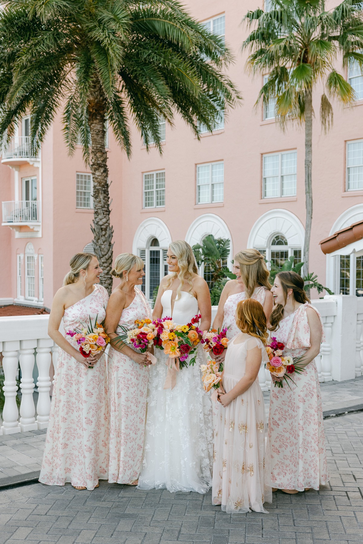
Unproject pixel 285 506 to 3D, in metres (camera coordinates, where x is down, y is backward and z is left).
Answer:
(1.89, -4.35, -0.84)

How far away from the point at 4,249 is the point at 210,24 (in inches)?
648

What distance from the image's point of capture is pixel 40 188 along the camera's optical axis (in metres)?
27.9

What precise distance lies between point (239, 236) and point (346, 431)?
17.0m

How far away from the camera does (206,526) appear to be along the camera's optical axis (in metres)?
3.96

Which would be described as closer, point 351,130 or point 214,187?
point 351,130

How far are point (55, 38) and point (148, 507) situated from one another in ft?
31.9

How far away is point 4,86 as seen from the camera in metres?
11.4

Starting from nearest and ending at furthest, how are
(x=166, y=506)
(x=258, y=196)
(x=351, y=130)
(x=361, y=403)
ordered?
(x=166, y=506), (x=361, y=403), (x=351, y=130), (x=258, y=196)

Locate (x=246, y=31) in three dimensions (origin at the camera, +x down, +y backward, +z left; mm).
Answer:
(-9801, -21969, -2644)

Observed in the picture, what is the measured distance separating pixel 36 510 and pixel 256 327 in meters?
2.22

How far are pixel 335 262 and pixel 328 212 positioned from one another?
1.81 metres

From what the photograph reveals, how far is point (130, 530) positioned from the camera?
12.7ft

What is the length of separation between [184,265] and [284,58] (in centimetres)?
1363

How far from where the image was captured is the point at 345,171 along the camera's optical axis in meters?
19.0

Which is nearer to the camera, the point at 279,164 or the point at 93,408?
the point at 93,408

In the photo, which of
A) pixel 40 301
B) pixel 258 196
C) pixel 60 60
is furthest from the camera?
pixel 40 301

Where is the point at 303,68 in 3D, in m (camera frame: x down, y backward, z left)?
(-5.78, -15.30, -3.46)

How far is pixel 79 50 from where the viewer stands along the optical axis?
11.6 metres

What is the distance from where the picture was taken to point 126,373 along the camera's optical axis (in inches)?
188

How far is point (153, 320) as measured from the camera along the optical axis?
15.5 feet

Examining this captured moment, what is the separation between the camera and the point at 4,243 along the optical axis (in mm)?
30797

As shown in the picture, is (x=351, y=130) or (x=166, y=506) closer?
(x=166, y=506)
